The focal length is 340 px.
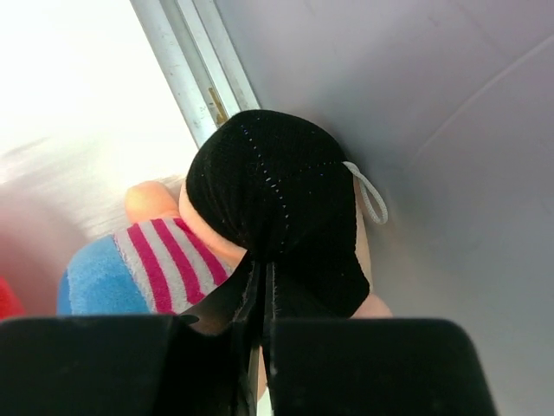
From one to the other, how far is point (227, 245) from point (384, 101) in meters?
0.09

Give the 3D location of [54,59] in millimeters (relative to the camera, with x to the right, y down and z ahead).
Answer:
(-123, -83, 185)

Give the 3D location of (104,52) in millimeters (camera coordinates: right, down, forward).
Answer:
(-98, -89, 191)

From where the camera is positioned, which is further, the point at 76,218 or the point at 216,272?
the point at 76,218

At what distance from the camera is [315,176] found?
133mm

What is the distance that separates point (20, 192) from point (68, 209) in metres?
0.03

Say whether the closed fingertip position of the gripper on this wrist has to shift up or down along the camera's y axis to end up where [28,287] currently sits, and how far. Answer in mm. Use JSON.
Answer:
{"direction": "down", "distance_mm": 23}

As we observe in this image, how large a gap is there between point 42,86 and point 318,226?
17.0 cm

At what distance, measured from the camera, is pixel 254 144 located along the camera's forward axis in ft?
0.44

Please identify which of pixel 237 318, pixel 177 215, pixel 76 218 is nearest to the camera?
pixel 237 318

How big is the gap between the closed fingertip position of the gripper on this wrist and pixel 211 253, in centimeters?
2.5

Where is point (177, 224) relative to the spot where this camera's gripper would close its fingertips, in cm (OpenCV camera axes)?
(-4.2, -1.3, 1.1)

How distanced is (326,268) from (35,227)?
0.531 feet

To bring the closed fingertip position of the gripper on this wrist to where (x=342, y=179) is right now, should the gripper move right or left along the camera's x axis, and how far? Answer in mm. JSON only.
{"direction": "right", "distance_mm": 31}

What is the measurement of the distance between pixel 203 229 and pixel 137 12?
14.1 centimetres

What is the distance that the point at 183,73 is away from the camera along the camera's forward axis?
8.06 inches

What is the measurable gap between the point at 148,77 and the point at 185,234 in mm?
103

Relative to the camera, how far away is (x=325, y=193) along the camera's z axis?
13.2 centimetres

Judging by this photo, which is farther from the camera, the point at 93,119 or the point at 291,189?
the point at 93,119

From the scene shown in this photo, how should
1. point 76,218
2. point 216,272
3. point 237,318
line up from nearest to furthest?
point 237,318, point 216,272, point 76,218

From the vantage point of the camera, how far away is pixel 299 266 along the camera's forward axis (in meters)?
0.12

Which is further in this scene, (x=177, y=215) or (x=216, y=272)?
(x=177, y=215)

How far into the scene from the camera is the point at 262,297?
9.2 centimetres

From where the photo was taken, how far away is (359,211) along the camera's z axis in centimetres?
15.0

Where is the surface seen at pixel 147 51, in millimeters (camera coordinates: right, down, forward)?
(-76, -93, 198)

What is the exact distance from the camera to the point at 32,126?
7.23 inches

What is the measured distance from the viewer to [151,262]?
14.2 cm
